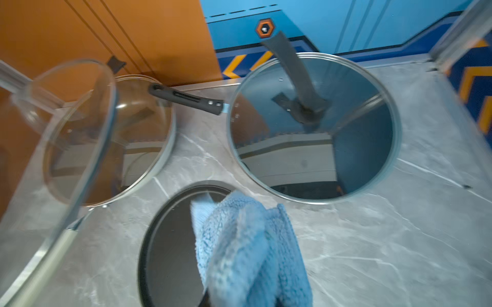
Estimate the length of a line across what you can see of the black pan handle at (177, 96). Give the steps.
True span ≈ 16.7 cm
Edge pixels: (148, 89), (223, 108)
Apparent span = √((223 - 148)² + (108 - 89)²) = 77 px
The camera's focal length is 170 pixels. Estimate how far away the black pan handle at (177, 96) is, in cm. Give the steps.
Depth = focal length × true span / apparent span = 170 × 16.7 / 77 = 36.9 cm
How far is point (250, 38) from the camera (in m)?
0.434
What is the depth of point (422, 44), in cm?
45.3
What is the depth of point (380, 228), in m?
0.318
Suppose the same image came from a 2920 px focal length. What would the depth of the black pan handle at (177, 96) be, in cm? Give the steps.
Depth = focal length × true span / apparent span = 2920 × 16.7 / 77 = 633.3 cm
